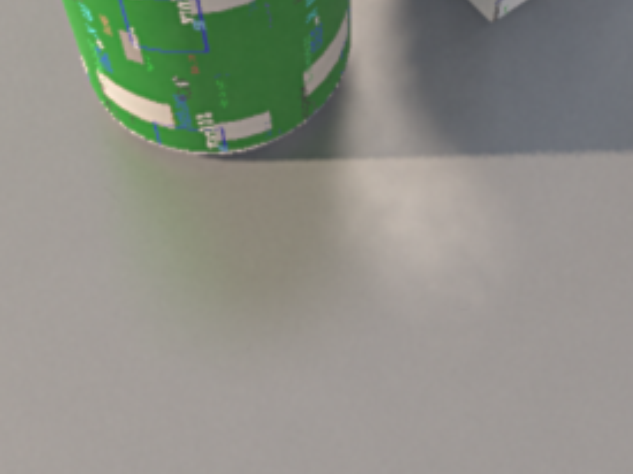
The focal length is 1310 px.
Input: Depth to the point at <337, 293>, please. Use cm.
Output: roughly 29 centimeters
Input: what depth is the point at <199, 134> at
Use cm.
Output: roughly 30 centimeters
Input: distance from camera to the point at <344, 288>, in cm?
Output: roughly 29 centimeters
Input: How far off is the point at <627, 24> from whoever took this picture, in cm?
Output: roughly 32 centimeters
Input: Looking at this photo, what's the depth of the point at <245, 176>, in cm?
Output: roughly 31 centimeters
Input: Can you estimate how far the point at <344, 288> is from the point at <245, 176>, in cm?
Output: roughly 4 centimeters
